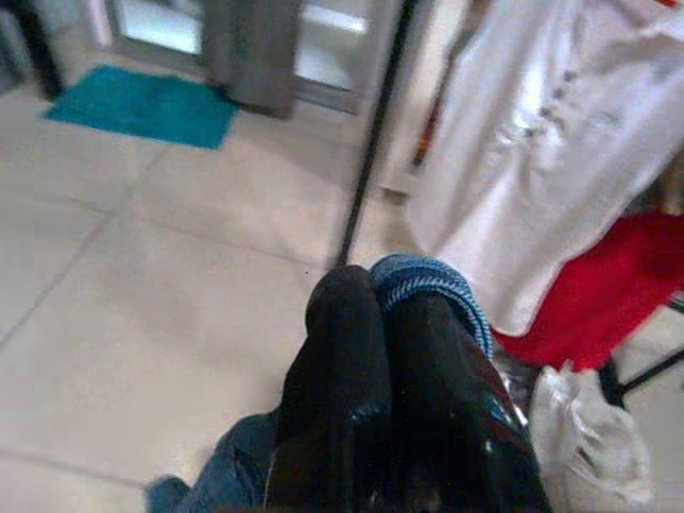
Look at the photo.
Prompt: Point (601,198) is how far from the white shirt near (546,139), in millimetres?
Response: 100 mm or so.

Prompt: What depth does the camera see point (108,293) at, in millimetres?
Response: It's roughly 918 mm from the lens.

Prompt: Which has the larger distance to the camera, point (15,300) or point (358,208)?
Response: Point (15,300) is deeper.

